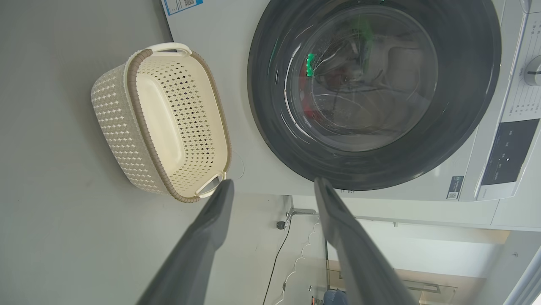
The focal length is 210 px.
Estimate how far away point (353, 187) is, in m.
0.50
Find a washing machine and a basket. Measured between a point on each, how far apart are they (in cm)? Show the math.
Washing machine: pixel (378, 90), depth ≈ 45.1 cm
Basket: pixel (154, 95), depth ≈ 48.2 cm
Difference across the image ≈ 50.8 cm
Depth difference = 48.2 − 45.1 = 3.1 cm
Straight-line distance = √(difference across the image² + depth difference²) = √(50.8² + 3.1²) = 50.9 cm
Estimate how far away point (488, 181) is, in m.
0.45
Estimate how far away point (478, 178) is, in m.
0.45
